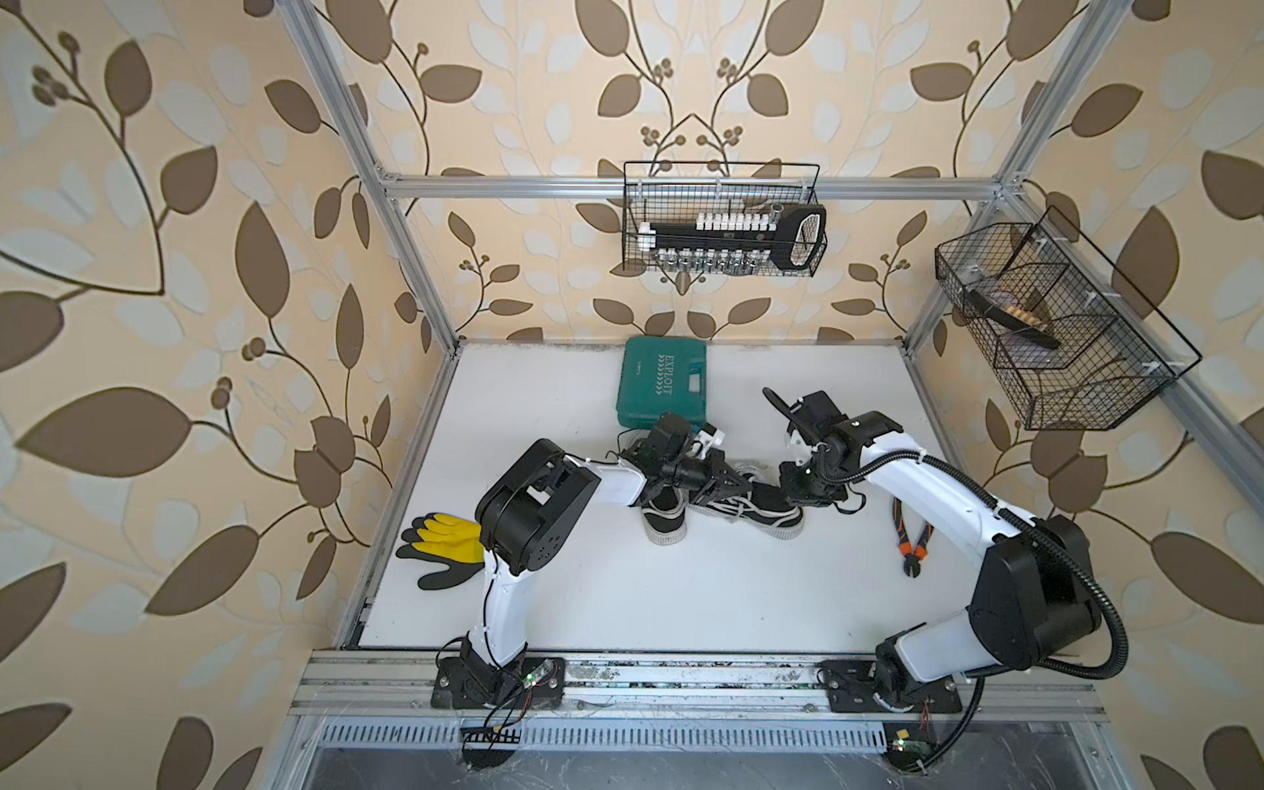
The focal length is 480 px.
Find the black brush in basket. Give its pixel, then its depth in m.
(1006, 308), 0.765 m
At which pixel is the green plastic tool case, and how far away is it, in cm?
(661, 376), 109.2 cm
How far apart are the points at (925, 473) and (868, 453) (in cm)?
6.7
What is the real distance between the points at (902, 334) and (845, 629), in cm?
77.7
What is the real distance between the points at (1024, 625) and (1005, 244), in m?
0.811
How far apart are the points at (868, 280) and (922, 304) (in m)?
0.172
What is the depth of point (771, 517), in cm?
86.2
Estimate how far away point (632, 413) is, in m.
1.028
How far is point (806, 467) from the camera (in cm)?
74.4
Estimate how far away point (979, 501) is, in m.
0.491
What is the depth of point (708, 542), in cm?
90.4
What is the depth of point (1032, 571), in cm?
43.0
